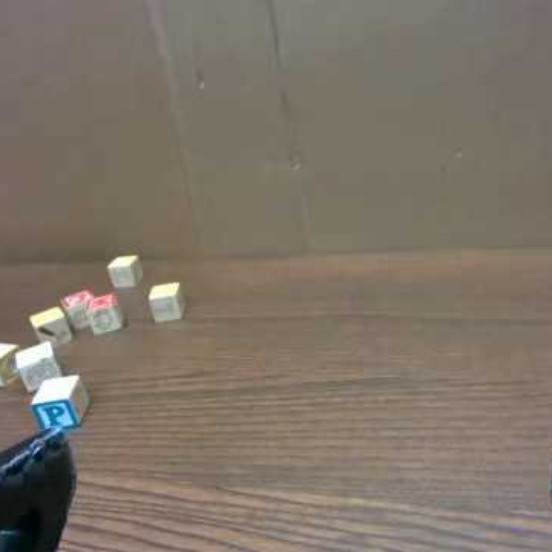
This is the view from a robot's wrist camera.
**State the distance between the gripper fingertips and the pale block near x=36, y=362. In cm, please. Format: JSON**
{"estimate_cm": 42.5}

